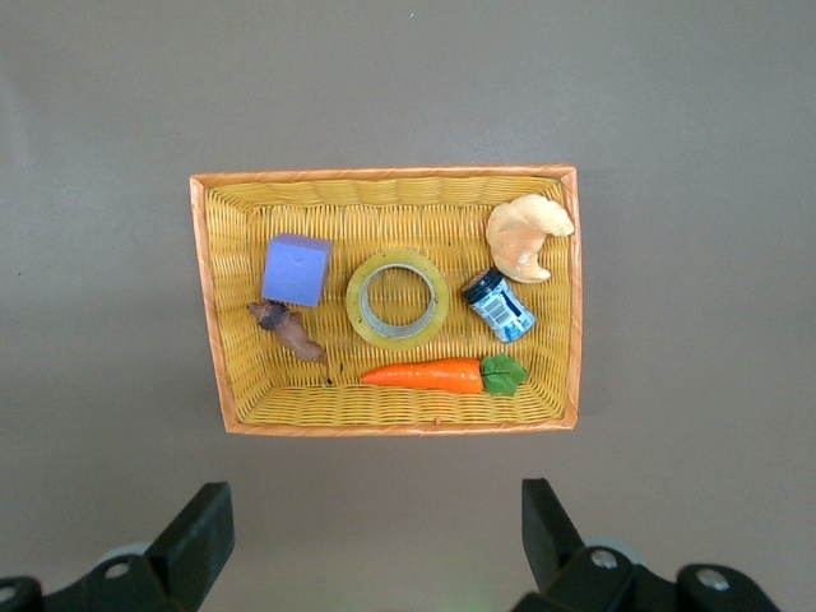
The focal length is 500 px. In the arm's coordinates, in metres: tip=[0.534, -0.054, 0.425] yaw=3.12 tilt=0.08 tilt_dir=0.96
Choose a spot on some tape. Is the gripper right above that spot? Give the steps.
Tape: at (395, 298)
Going straight down, the gripper lands at: (413, 293)
Error right in the picture ≈ -0.021 m
Error up in the picture ≈ -0.006 m
Picture right, in the arm's axes = (cos(yaw), sin(yaw)) = (cos(3.12), sin(3.12)) = (-1.000, 0.022)
Picture up, in the arm's axes = (-sin(yaw), cos(yaw)) = (-0.022, -1.000)
Move = error right × picture right + error up × picture up = -0.021 × (-1.000, 0.022) + (-0.006) × (-0.022, -1.000) = (0.021, 0.006) m
New position = tip + move = (0.534, -0.054) + (0.021, 0.006) = (0.555, -0.048) m
Length of the move = √(0.021² + 0.006²) = 0.022 m
Lined up (within 0.02 m)? 0.022 ≥ 0.02, so no
